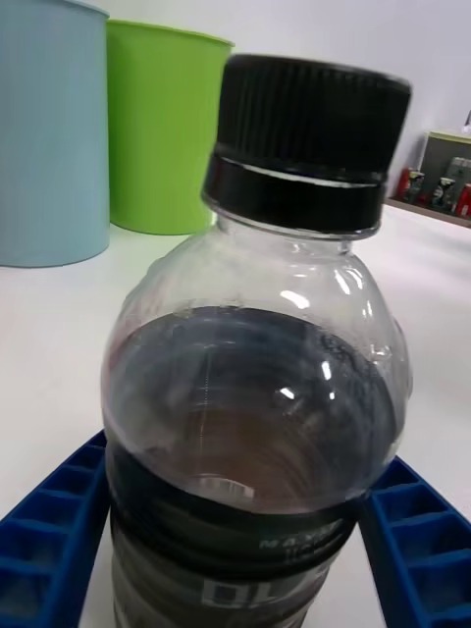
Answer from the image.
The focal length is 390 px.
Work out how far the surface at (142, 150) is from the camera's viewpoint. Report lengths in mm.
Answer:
442 mm.
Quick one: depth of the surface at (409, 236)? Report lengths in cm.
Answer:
61.8 cm.
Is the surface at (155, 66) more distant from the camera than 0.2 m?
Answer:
Yes.
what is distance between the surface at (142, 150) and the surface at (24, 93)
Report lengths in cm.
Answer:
15.2 cm.
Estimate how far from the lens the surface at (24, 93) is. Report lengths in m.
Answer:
0.305 m.
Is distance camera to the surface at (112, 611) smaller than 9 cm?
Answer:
No.
